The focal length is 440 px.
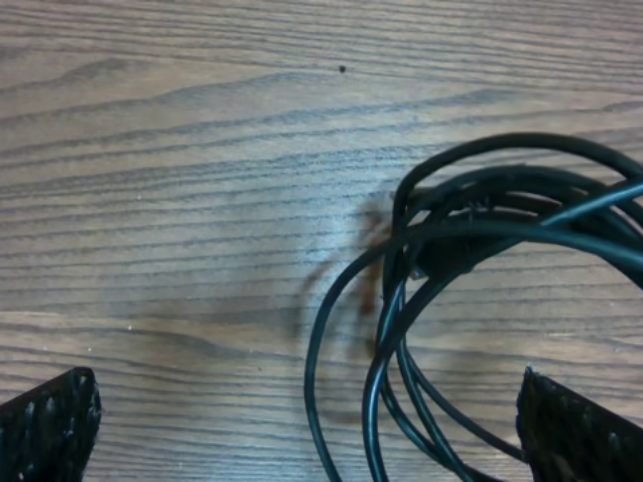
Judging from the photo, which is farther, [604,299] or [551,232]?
[604,299]

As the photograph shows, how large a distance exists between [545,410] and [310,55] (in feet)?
0.59

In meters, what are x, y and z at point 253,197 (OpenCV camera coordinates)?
(-0.031, -0.020, 0.201)

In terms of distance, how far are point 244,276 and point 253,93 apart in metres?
0.09

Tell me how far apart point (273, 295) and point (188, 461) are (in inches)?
3.24

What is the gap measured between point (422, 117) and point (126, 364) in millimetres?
179

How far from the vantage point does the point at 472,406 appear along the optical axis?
8.02 inches

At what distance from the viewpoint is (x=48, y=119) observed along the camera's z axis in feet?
0.64

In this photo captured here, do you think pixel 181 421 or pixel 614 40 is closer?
pixel 181 421

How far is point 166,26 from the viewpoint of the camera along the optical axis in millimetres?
203

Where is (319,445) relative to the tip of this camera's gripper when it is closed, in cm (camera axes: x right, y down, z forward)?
(0.1, 5.7, 9.7)

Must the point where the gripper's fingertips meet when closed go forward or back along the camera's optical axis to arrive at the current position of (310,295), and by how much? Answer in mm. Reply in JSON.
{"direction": "forward", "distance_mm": 105}

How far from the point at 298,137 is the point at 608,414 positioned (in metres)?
0.16

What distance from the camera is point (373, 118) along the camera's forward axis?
20.9 cm

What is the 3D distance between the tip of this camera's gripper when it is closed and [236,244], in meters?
0.12

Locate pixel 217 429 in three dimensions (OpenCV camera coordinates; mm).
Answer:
(-46, 84, 193)

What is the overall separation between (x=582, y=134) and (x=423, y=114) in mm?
81

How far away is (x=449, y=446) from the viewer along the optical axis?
18.8 cm

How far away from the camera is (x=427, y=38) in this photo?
0.21 metres

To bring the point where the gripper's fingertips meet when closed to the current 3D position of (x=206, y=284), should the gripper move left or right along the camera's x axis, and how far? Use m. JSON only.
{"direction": "left", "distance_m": 0.050}

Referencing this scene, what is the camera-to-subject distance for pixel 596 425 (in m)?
0.07

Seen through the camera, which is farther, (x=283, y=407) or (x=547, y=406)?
(x=283, y=407)

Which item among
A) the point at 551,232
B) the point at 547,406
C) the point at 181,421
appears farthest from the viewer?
the point at 181,421

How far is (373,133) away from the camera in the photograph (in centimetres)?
20.8

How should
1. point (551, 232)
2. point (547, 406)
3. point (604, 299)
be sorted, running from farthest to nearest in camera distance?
point (604, 299) → point (551, 232) → point (547, 406)

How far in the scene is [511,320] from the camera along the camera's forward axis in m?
0.21

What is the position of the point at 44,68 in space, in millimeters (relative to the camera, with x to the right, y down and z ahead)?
(-128, -79, 197)
